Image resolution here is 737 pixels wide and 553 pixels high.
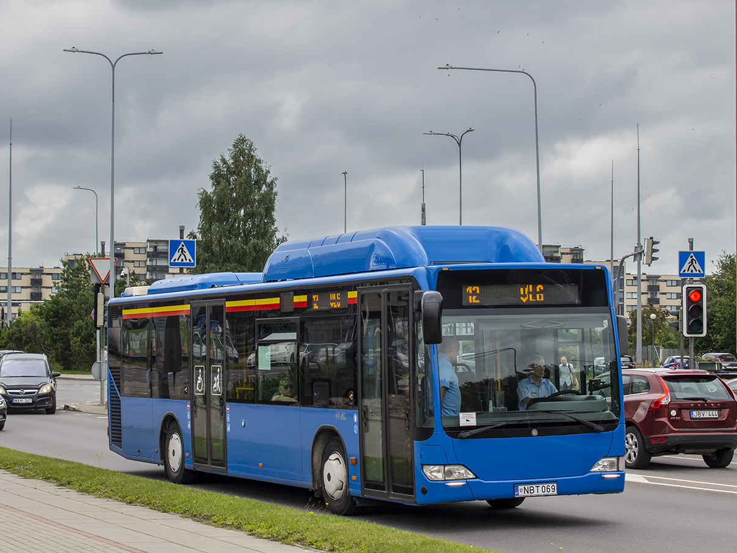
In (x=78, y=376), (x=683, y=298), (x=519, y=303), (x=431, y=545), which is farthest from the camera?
(x=78, y=376)

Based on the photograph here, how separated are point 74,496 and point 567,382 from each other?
589 cm

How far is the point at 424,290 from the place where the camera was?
10522 millimetres

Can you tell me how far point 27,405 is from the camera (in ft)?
109

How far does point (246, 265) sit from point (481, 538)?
58.9 m

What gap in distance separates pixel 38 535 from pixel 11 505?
2316 millimetres

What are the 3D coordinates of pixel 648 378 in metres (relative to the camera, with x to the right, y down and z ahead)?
(4.54, 1.65, 17.70)

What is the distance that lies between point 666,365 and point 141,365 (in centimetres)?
3349

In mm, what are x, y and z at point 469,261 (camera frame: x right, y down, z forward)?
(1055, -157, 11403)

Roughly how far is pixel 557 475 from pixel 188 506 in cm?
378

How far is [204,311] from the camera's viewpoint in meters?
14.8

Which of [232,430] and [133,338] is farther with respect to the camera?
[133,338]

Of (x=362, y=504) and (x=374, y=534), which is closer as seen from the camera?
(x=374, y=534)

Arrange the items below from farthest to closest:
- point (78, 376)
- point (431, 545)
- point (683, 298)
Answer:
point (78, 376) → point (683, 298) → point (431, 545)

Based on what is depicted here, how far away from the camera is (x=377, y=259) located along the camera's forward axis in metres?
11.7

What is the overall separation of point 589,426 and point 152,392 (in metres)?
7.58

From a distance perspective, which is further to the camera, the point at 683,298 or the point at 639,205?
the point at 639,205

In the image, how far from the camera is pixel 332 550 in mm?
8759

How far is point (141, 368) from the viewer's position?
16.5 m

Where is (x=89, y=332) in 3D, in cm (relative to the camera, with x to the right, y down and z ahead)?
(-1958, 395, 7688)

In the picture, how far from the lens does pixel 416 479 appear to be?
1030 centimetres

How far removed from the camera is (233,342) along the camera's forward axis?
14.0 m

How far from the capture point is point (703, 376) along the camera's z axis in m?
17.5
